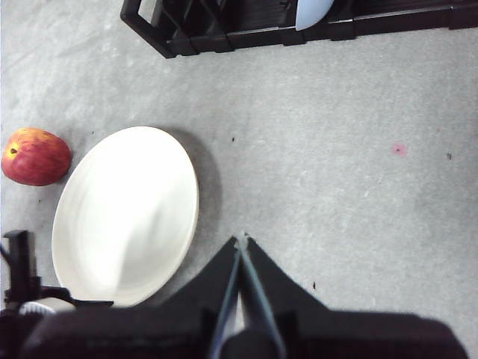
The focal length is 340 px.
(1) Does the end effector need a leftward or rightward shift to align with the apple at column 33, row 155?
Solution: left
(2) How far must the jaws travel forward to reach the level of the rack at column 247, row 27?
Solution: ~29.8 cm
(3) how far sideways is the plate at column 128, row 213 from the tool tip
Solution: left: 13.6 cm
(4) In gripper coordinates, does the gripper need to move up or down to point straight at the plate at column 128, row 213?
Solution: down
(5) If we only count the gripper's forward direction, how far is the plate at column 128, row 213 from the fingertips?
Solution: ~24.7 cm
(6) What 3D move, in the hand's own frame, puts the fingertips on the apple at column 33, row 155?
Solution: left: 25.3 cm, down: 4.9 cm, forward: 28.3 cm
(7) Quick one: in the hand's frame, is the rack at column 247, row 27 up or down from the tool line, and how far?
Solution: up: 9.2 cm
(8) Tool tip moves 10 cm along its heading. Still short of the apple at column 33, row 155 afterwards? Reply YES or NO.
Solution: YES
